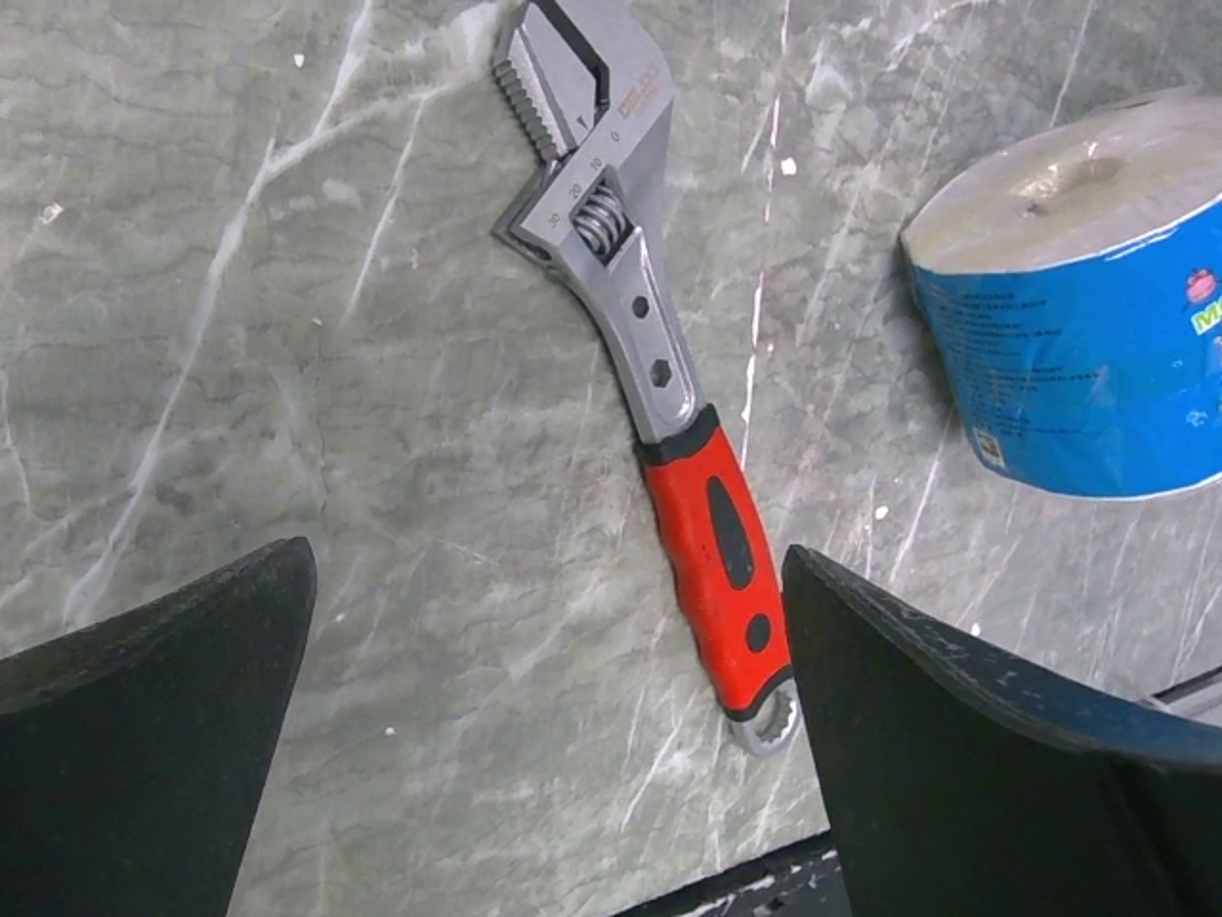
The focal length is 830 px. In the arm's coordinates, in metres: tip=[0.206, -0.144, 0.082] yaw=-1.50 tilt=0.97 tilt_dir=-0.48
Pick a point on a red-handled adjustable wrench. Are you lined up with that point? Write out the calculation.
Red-handled adjustable wrench: at (583, 71)
Spot straight below the gripper: (375, 505)
Error right in the picture: about 0.049 m
Error up in the picture: about 0.110 m
Picture right, in the arm's axes = (cos(yaw), sin(yaw)) = (cos(-1.50), sin(-1.50)) = (0.071, -0.997)
Picture up, in the arm's axes = (-sin(yaw), cos(yaw)) = (0.997, 0.071)
Move = error right * picture right + error up * picture up = 0.049 * (0.071, -0.997) + 0.110 * (0.997, 0.071) = (0.113, -0.041) m
Target = tip + move = (0.206, -0.144) + (0.113, -0.041) = (0.319, -0.185) m
Length of the move = sqrt(0.113^2 + (-0.041)^2) = 0.120 m
Lined up (within 0.02 m)? 0.120 >= 0.02, so no
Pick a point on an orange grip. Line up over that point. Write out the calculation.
Orange grip: at (713, 533)
Spot straight below the gripper: (375, 505)
Error right in the picture: about 0.103 m
Error up in the picture: about -0.015 m
Picture right, in the arm's axes = (cos(yaw), sin(yaw)) = (cos(-1.50), sin(-1.50)) = (0.071, -0.997)
Picture up, in the arm's axes = (-sin(yaw), cos(yaw)) = (0.997, 0.071)
Move = error right * picture right + error up * picture up = 0.103 * (0.071, -0.997) + (-0.015) * (0.997, 0.071) = (-0.008, -0.104) m
Target = tip + move = (0.206, -0.144) + (-0.008, -0.104) = (0.198, -0.248) m
Length of the move = sqrt((-0.008)^2 + (-0.104)^2) = 0.104 m
Lined up already (within 0.02 m)? 0.104 >= 0.02, so no
